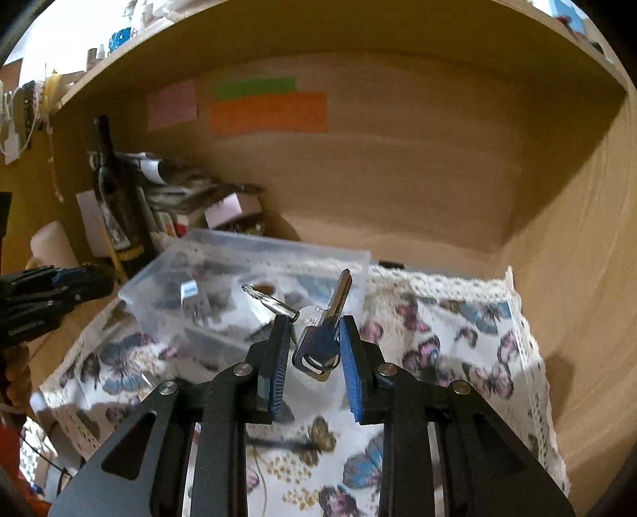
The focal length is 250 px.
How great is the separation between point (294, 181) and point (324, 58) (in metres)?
0.208

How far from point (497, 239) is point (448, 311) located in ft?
0.561

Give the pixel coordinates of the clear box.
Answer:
[279,255]

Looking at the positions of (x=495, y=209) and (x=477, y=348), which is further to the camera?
(x=495, y=209)

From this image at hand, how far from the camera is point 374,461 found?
0.500 feet

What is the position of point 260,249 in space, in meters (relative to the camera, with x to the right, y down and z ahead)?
(-0.074, -0.019, 0.344)

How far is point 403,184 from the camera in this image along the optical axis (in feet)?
1.111

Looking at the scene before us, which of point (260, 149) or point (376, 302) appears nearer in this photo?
point (376, 302)

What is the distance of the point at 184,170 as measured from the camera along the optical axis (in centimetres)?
38.9

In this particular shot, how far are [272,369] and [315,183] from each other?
34.4cm

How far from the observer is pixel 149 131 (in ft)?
1.272

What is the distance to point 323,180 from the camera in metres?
0.372

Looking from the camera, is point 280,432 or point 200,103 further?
point 200,103

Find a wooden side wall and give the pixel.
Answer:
(577, 247)

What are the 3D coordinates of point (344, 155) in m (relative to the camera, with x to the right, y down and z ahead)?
(0.049, -0.161, 0.340)

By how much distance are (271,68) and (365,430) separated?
1.542ft

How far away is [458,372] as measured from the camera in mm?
215

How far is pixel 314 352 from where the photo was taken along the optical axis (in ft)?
0.370

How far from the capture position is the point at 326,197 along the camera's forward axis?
387 millimetres
